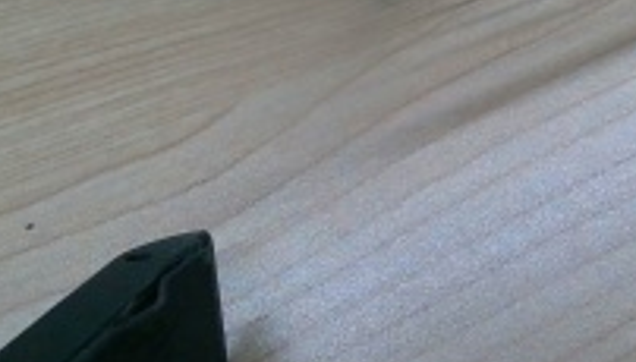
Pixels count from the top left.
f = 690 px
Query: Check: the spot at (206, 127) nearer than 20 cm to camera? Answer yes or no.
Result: yes
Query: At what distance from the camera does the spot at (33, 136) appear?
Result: 13.3 cm
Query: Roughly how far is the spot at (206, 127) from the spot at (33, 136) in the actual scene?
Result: 3.1 cm
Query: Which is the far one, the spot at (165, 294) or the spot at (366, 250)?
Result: the spot at (366, 250)
